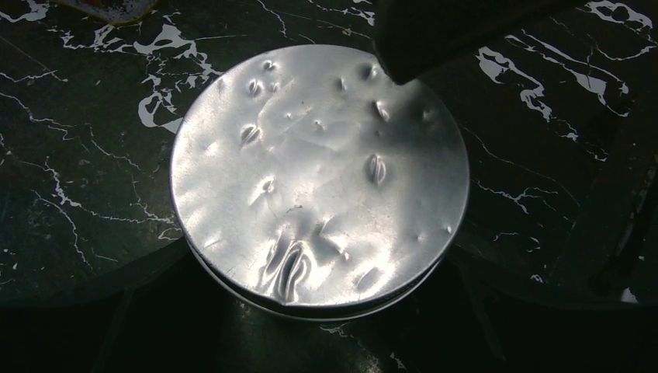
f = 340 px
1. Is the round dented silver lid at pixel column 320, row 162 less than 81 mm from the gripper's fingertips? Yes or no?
yes
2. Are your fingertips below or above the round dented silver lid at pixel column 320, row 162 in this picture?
below
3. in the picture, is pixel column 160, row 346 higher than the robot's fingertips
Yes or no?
no
